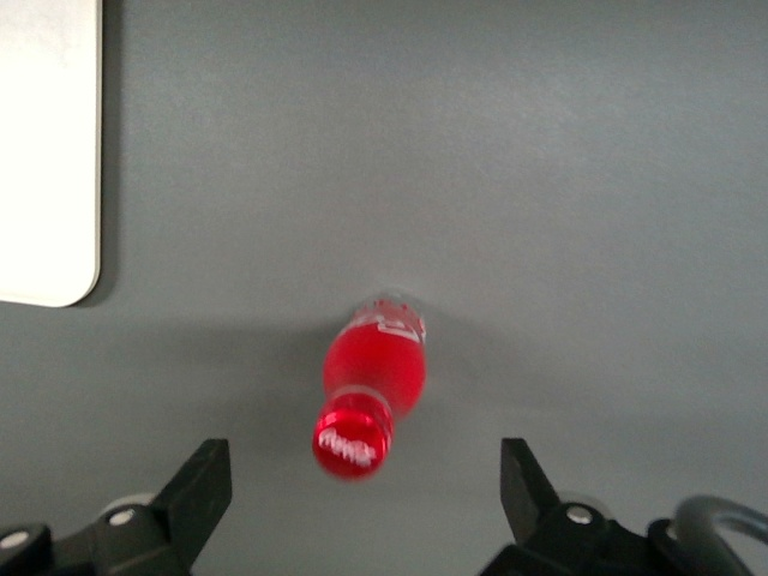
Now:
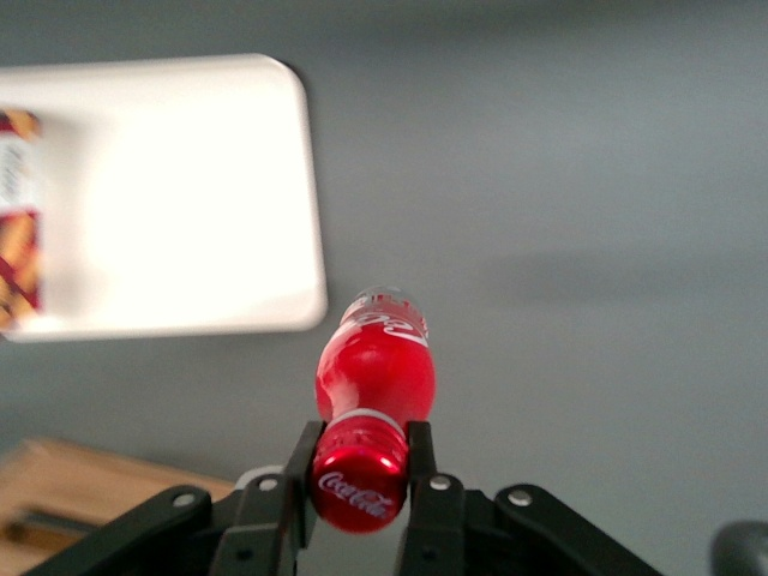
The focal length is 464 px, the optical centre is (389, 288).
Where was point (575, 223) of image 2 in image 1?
[469, 219]
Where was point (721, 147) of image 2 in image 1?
[690, 138]
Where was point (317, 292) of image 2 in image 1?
[90, 261]
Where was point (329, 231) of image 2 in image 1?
[119, 174]
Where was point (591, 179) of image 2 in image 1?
[496, 156]
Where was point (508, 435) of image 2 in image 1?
[347, 535]
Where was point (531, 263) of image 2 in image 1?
[400, 268]
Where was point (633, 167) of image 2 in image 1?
[558, 148]
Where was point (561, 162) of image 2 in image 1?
[454, 125]
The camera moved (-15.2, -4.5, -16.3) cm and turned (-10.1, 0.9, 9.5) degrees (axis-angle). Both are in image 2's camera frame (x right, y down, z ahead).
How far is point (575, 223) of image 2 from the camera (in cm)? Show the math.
Match in image 1: (469, 219)
Lens distortion: small
Without the rotation = (469, 219) rotated by (10.1, -0.9, -9.5) degrees = (445, 120)
Disparity in x = 445 - 575 = -130 px
Pixels from centre = 445 - 389 = 56 px
Depth = (focal length * move right - pixels from centre * move ahead) / disparity = (464 * (-15.2) - 56 * (-16.3)) / (-130) = (-7052.8 - (-912.8)) / (-130) = -6140 / (-130) = 47.2 cm
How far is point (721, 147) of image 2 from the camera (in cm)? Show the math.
Match in image 1: (690, 138)
Lens distortion: small
Without the rotation = (690, 138) rotated by (10.1, -0.9, -9.5) degrees = (667, -9)
Disparity in y = -9 - 147 = -156 px
Pixels from centre = -9 - 288 = -297 px
Depth = (focal length * move down - pixels from centre * move ahead) / disparity = (464 * (-4.5) - (-297) * (-16.3)) / (-156) = (-2088 - 4841.1) / (-156) = -6929.1 / (-156) = 44.4 cm
